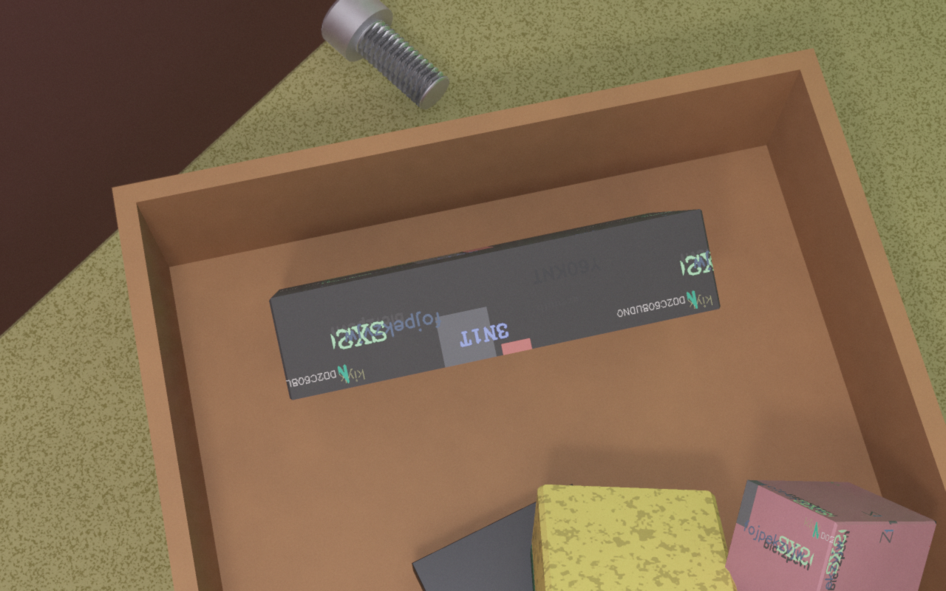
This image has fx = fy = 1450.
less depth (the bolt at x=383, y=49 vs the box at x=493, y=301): The box
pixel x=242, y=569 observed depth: 611 millimetres
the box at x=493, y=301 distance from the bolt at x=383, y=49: 175 millimetres
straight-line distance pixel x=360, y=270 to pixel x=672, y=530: 193 millimetres
